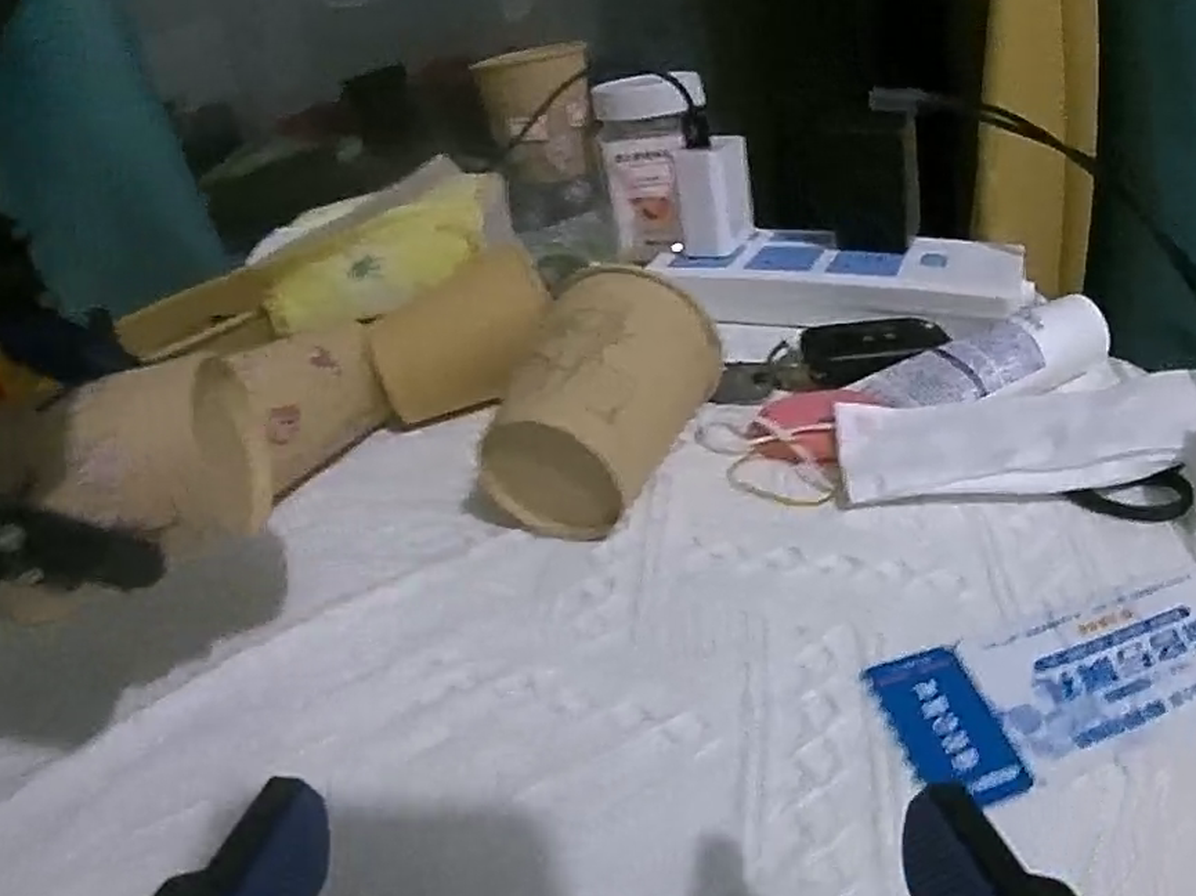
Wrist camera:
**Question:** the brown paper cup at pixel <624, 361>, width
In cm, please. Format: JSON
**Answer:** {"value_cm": 6}

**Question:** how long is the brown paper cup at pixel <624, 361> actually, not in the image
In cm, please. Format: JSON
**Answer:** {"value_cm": 10}

